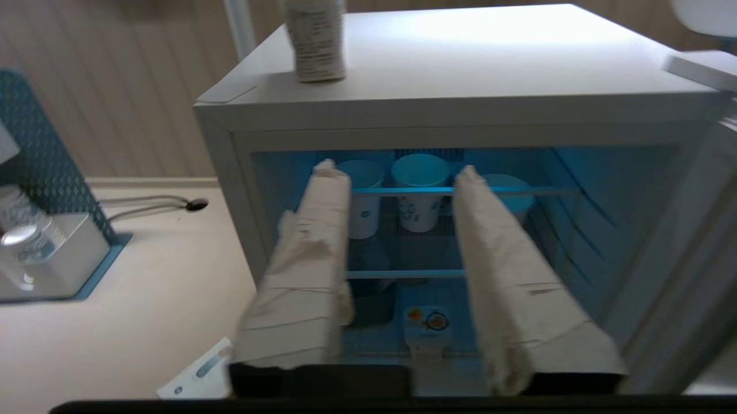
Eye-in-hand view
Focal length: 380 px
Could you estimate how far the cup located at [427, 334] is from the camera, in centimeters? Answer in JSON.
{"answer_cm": 50.1}

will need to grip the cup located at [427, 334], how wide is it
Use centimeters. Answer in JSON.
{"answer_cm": 6.3}

